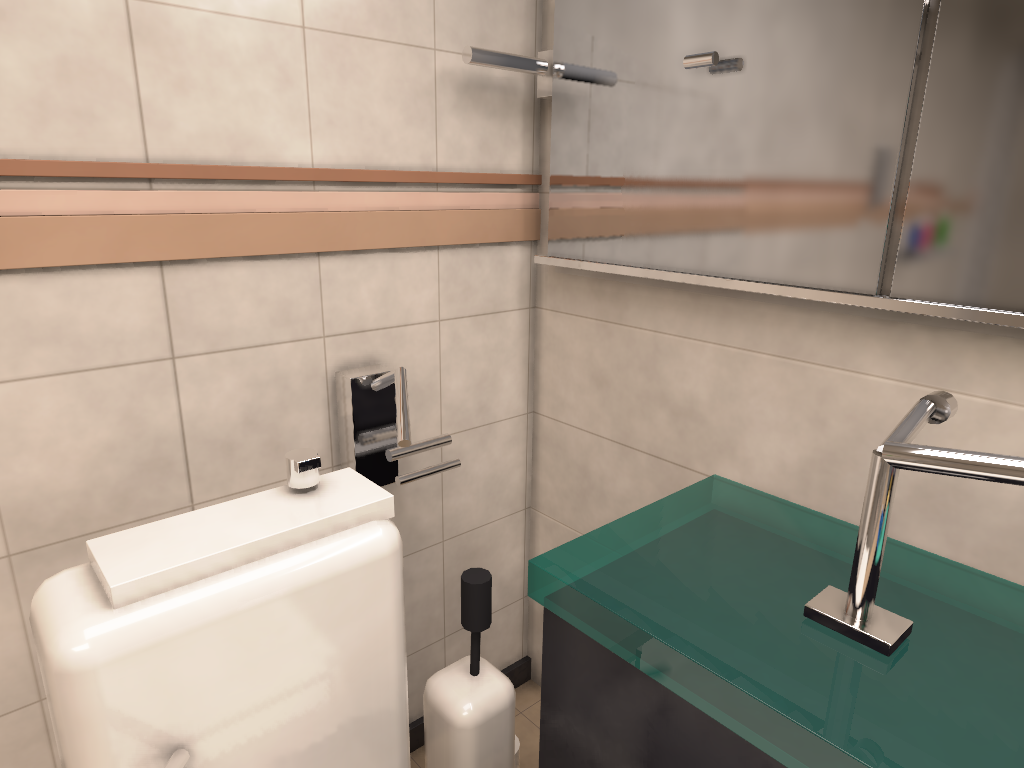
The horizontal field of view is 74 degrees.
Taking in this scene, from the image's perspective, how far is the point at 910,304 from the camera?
107.0cm

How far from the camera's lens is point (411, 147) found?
1.484 m

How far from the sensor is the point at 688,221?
135.5 cm

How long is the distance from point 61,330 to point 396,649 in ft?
2.538

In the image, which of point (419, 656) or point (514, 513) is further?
point (514, 513)

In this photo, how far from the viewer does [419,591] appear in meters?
1.789

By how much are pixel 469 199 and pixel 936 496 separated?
1.138 m

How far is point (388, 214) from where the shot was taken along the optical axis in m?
1.469

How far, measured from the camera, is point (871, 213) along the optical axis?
1096 millimetres

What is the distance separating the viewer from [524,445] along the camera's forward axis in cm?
193.1

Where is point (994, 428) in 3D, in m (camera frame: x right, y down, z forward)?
(0.771, 0.071, 1.078)

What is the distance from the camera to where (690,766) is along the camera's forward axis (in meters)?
0.969

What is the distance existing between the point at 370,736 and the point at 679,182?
3.836 feet

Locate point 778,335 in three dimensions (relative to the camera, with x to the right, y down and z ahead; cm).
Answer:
(52.3, -9.5, 132.6)

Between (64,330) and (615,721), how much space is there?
111.1cm

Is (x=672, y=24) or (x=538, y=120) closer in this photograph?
(x=672, y=24)

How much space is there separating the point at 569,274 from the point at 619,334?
8.48 inches

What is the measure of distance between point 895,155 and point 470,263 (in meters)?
0.929

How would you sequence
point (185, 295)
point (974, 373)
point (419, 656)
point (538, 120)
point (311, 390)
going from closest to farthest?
point (974, 373)
point (185, 295)
point (311, 390)
point (538, 120)
point (419, 656)

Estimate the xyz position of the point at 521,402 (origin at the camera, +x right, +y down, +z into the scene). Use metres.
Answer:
(0.027, 0.052, 1.885)

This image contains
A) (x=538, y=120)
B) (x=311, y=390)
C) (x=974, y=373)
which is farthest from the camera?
(x=538, y=120)

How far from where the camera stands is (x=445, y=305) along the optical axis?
163.9 cm

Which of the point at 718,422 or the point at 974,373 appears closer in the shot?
the point at 974,373
